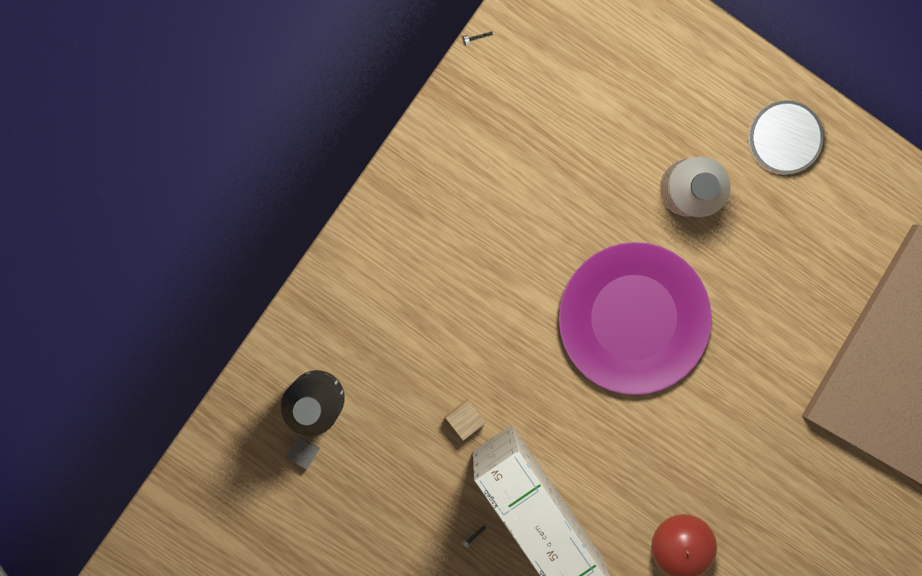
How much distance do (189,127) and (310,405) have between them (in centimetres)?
95.4

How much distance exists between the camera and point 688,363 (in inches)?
107.99

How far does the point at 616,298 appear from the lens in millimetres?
2756

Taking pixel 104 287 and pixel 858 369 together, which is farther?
pixel 104 287

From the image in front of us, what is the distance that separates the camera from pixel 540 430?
2.765 meters

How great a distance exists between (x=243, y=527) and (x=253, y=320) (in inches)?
28.00

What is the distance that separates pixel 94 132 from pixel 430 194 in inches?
33.29

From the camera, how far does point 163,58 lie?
11.243 feet

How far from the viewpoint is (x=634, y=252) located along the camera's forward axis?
2.741 m

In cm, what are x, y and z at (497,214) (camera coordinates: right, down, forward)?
(4.2, -8.5, 275.7)

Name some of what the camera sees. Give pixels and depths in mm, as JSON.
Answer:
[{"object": "bolt", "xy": [476, 37], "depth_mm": 2743}, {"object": "bottle", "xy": [312, 403], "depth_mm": 2577}]

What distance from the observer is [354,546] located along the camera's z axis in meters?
2.770

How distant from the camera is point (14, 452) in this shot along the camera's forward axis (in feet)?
11.305

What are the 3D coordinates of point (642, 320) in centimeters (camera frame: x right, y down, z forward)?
(21.2, 3.8, 275.7)

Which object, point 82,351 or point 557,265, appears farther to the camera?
point 82,351

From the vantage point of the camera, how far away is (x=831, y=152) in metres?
2.755

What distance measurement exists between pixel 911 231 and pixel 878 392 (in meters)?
0.191

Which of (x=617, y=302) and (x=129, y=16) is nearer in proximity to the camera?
(x=617, y=302)
